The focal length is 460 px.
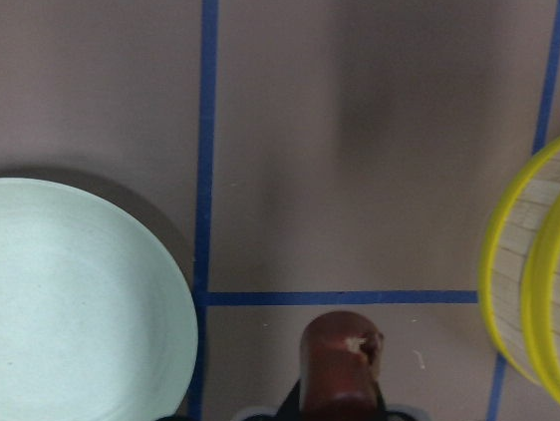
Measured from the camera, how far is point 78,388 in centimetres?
31.2

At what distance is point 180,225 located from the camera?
1.010 feet

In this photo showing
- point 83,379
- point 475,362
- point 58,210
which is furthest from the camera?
point 475,362

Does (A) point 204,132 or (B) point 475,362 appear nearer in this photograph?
(A) point 204,132

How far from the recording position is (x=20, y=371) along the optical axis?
30.4cm

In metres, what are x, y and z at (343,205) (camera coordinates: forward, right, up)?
(0.322, 0.044, 0.004)

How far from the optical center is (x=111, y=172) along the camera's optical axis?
295mm

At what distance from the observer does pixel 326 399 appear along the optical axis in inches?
4.67

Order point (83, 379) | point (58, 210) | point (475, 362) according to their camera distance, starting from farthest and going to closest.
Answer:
point (475, 362)
point (83, 379)
point (58, 210)

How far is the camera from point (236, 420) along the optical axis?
11.4 cm

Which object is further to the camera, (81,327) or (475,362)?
(475,362)

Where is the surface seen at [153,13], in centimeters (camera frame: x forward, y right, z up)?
(28.3, -7.6, 11.9)

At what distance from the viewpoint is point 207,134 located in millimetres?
300

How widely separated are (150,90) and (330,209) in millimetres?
140

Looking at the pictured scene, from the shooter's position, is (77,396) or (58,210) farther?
(77,396)

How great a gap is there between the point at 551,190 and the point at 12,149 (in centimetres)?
34.0

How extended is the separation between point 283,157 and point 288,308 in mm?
108

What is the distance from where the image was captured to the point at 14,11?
0.27 metres

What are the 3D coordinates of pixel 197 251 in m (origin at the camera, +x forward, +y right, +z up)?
(0.313, -0.055, -0.028)

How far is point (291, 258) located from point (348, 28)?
159 mm

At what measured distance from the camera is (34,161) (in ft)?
0.94

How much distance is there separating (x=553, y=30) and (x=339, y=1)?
6.25 inches

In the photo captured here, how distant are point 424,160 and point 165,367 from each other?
0.742 ft
